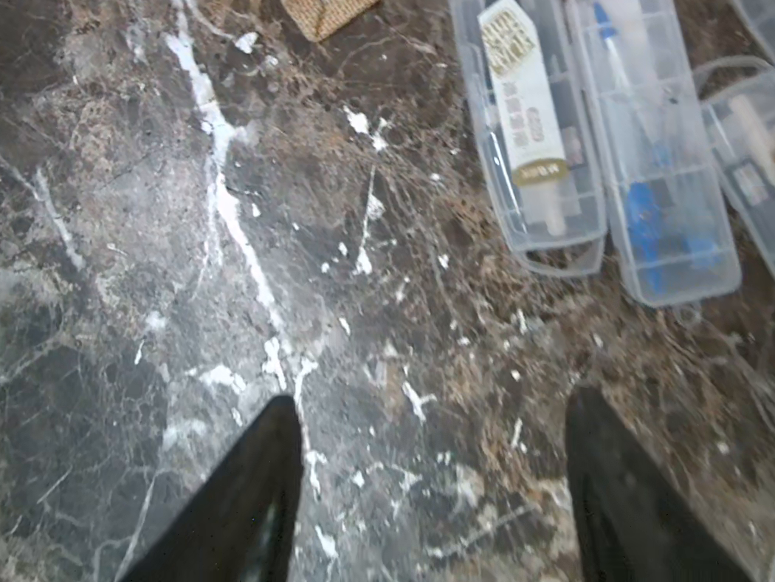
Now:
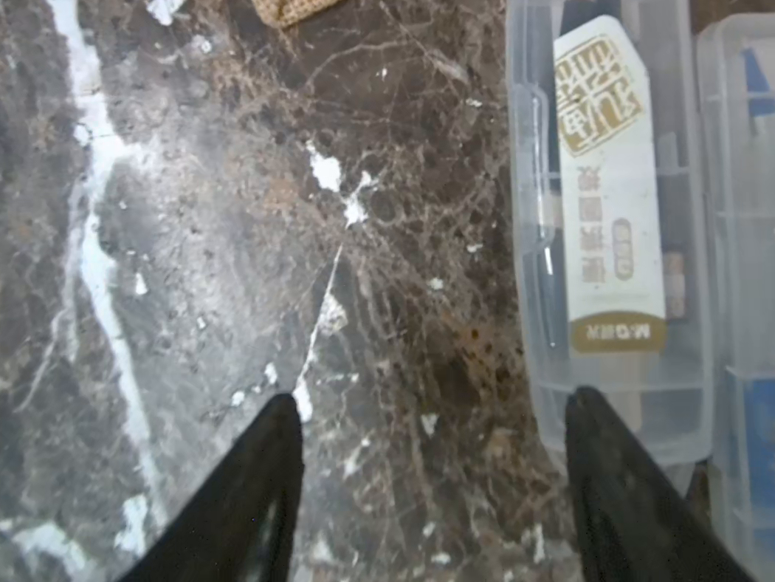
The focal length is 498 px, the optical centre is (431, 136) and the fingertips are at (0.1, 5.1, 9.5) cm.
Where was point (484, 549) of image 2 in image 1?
[489, 331]
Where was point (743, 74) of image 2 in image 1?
[593, 15]
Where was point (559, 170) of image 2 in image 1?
[492, 88]
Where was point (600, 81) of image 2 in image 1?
[508, 34]
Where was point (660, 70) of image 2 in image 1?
[545, 22]
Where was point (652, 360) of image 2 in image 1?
[563, 184]
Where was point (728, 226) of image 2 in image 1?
[595, 102]
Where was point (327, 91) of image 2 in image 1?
[352, 75]
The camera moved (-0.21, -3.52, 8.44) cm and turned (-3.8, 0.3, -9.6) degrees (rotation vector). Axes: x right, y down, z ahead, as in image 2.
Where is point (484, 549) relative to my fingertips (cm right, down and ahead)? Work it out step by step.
Same point in image 1: (489, 331)
Lens distortion: small
With the camera's turn undone = (489, 331) rotated by (3.8, -0.3, 9.6) degrees = (455, 300)
Disparity in y = 300 − 549 = -249 px
Pixels from centre = 300 − 136 = 164 px
Depth = (focal length × move down − pixels from centre × move ahead) / disparity = (498 × (-3.52) − 164 × 8.44) / (-249) = (-1752.96 − 1384.16) / (-249) = -3137.12 / (-249) = 12.6 cm
Right of the camera ≈ 1.3 cm
Down from the camera ≈ 9.8 cm
From the fingertips = (right, down, depth) − fingertips = (1.3, 9.8, 12.6) − (0.1, 5.1, 9.5) = (1.2, 4.7, 3.1) cm
Between the fingers? no
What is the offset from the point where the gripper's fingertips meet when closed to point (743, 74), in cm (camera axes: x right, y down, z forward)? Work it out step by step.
Same point in image 1: (593, 15)
Lens distortion: small
With the camera's turn undone = (593, 15) rotated by (3.8, -0.3, 9.6) degrees = (614, 9)
Disparity in x = 614 − 743 = -129 px
Pixels from centre = 614 − 431 = 183 px
Depth = (focal length × move right − pixels from centre × move ahead) / disparity = (498 × (-0.21) − 183 × 8.44) / (-129) = (-104.58 − 1544.52) / (-129) = -1649.1 / (-129) = 12.8 cm
Right of the camera = (x − centre x) × depth / focal length = (743 − 431) × 12.8 / 498 = 8.0 cm
Down from the camera = (y − centre y) × depth / focal length = (74 − 136) × 12.8 / 498 = -1.6 cm
From the fingertips = (right, down, depth) − fingertips = (8.0, -1.6, 12.8) − (0.1, 5.1, 9.5) = (7.9, -6.7, 3.3) cm
Between the fingers? no
